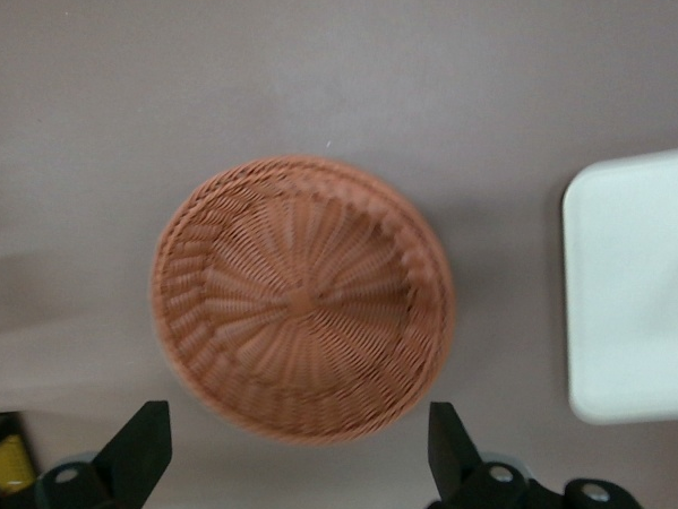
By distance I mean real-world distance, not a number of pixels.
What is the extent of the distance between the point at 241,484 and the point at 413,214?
404 mm

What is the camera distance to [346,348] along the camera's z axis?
466mm

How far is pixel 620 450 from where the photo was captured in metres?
0.474

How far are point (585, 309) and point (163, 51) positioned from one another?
19.25 inches

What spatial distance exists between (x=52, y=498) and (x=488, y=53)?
432mm

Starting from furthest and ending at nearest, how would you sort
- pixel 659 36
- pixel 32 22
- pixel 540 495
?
pixel 32 22 → pixel 659 36 → pixel 540 495

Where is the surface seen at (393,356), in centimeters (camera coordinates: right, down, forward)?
(5.7, 10.7, 45.6)

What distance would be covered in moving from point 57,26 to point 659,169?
0.588 meters

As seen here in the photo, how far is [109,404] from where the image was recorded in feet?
1.739

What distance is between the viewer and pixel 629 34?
0.384 meters

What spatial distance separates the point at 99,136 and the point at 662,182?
55.2cm

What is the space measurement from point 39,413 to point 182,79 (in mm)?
451

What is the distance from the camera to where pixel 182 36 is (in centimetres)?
42.2

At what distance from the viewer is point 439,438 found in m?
0.128

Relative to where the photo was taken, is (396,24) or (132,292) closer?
(396,24)

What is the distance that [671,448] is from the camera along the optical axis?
0.467 metres

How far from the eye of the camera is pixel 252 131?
43.5cm

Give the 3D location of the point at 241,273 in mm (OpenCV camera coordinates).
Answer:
(-102, 20, 459)

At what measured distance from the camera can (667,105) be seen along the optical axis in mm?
393

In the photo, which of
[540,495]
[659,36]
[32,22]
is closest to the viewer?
[540,495]

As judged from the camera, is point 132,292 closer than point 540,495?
No

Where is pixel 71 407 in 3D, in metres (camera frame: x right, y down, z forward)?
(-0.334, 0.192, 0.537)
